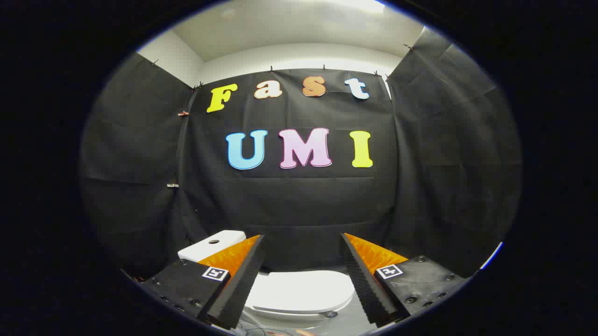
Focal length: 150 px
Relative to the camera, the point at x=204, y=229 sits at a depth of 93.7 cm.
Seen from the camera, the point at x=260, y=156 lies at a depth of 101.9 cm.
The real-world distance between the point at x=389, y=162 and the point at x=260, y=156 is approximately 93.3 cm.
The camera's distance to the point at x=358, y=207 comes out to 97.1 cm.
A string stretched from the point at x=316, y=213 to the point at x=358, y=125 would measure 80.4 cm.
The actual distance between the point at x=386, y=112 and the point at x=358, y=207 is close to 93.2 cm.
